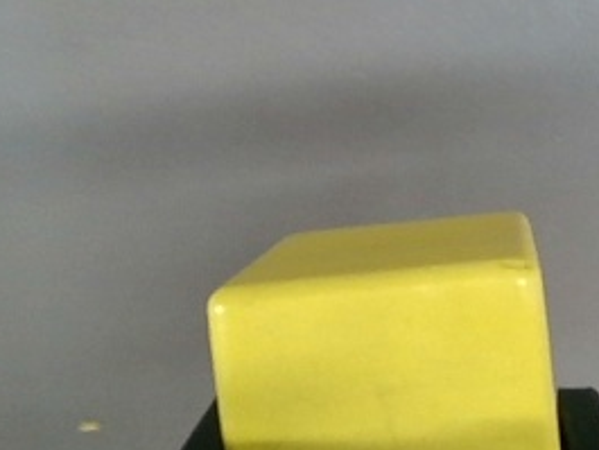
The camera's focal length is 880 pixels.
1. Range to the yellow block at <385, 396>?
around 13.5 cm
